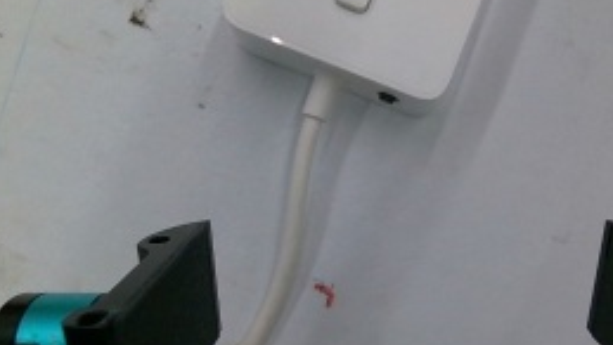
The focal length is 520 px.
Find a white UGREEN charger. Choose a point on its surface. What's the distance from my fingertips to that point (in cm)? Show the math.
Where the fingertips would meet: at (405, 255), depth: about 11.2 cm
White UGREEN charger: at (368, 22), depth: about 18.2 cm
Ahead = object depth - fingertip depth = 18.2 - 11.2 = 7.0 cm
Right of the fingertips: about -0.7 cm
Down from the fingertips: about -8.1 cm
Total distance = sqrt(ahead^2 + right^2 + down^2) = sqrt(7.0^2 + (-0.7)^2 + (-8.1)^2) = 10.7 cm
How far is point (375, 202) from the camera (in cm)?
21.6
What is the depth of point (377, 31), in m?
0.18
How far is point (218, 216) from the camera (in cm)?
21.6
